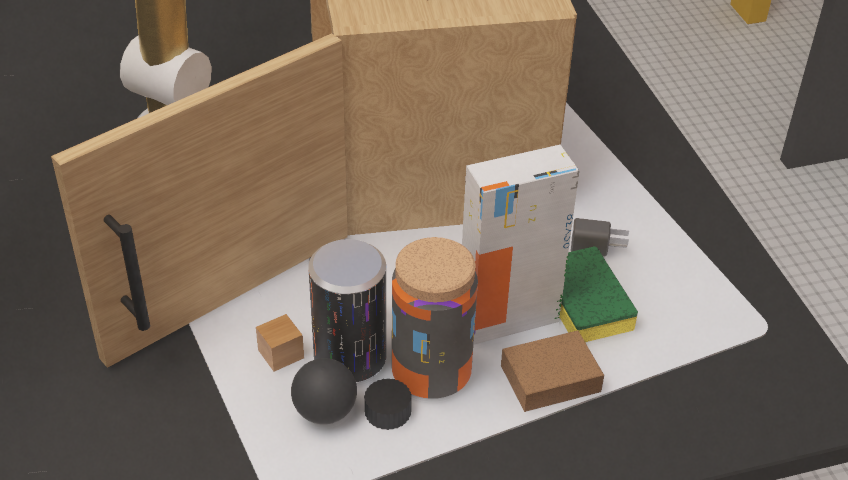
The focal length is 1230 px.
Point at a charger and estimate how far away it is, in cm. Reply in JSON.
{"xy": [596, 235], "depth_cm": 121.0}
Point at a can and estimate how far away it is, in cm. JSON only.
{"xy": [349, 306], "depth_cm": 103.0}
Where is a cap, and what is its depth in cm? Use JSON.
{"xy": [387, 404], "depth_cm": 105.9}
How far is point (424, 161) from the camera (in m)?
1.20
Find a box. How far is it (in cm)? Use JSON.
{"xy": [551, 370], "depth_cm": 108.5}
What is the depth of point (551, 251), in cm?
109.1
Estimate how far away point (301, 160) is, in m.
1.13
